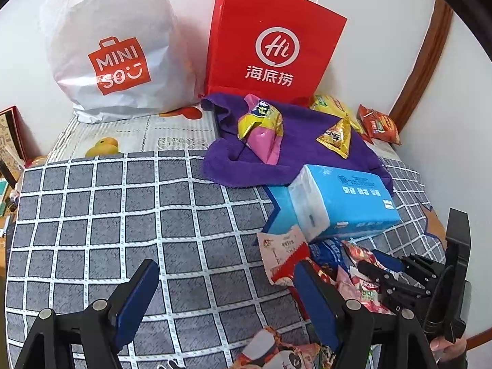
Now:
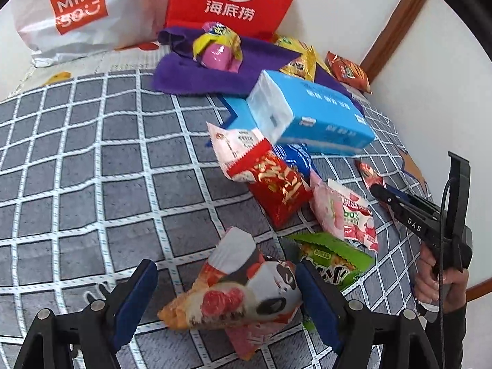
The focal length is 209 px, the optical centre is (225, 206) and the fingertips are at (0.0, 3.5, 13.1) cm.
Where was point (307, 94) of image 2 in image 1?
[343, 191]
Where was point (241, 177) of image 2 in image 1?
[282, 283]
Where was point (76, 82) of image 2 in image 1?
[126, 160]
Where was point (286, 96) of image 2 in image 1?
[325, 200]
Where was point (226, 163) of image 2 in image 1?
[271, 270]
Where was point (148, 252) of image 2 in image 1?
[209, 340]
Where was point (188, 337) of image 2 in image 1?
out of view
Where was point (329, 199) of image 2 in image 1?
[349, 296]
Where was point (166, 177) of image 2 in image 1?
[221, 277]
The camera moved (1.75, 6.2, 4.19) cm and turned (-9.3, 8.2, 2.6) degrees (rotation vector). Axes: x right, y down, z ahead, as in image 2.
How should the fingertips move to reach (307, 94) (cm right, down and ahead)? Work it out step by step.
In image 1: (343, 191)
Lens distortion: too large to triangulate
Depth by eye ≈ 19.1 cm
Right of the camera ≈ 8.9 cm
Down from the camera ≈ -12.2 cm
From the fingertips = (right, down, depth) − fingertips = (8.9, -12.2, 19.1) − (0.0, 3.5, 13.1) = (8.9, -15.7, 6.0) cm
Would the fingertips close on that exact spot? no
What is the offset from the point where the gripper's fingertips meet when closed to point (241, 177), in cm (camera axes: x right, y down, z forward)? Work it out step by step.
In image 1: (282, 283)
Lens distortion: too large to triangulate
Depth by eye ≈ 16.0 cm
Right of the camera = (x − centre x) × depth ÷ focal length = (241 − 225) × 16.0 ÷ 209 = 1.2 cm
Down from the camera = (y − centre y) × depth ÷ focal length = (177 − 206) × 16.0 ÷ 209 = -2.2 cm
From the fingertips = (right, down, depth) − fingertips = (1.2, -2.2, 16.0) − (0.0, 3.5, 13.1) = (1.2, -5.7, 2.9) cm
Would the fingertips close on that exact spot? no
